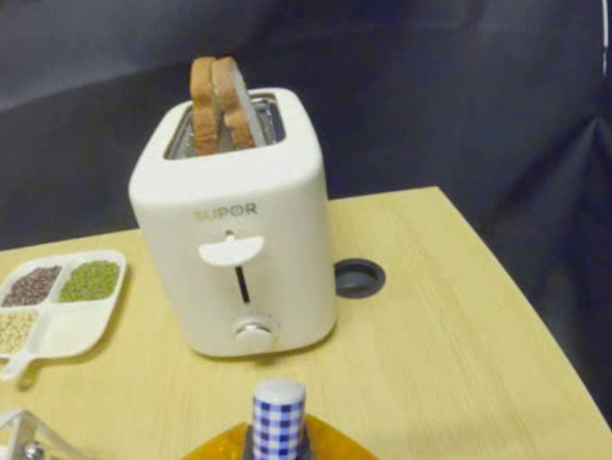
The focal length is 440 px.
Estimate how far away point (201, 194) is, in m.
0.23
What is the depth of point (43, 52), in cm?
42.0
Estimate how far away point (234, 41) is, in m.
0.46
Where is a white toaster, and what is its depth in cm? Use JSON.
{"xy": [227, 206], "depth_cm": 23.2}
